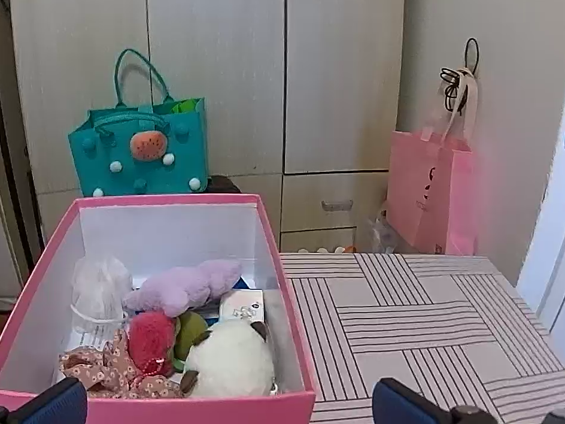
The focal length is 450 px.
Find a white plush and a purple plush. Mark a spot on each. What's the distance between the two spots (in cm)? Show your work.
White plush: pixel (233, 354), depth ≈ 32.4 cm
Purple plush: pixel (190, 284), depth ≈ 38.7 cm
Offset across the image ≈ 6.2 cm
Depth offset = 38.7 − 32.4 = 6.3 cm
Distance = √(offset across the image² + depth offset²) = √(6.2² + 6.3²) = 8.8 cm
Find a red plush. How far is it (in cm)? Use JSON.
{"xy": [151, 339], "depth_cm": 36.5}
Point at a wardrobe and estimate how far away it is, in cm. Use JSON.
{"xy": [219, 28], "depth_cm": 99.2}
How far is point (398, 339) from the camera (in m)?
0.440
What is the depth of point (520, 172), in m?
0.683
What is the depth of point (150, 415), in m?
0.239
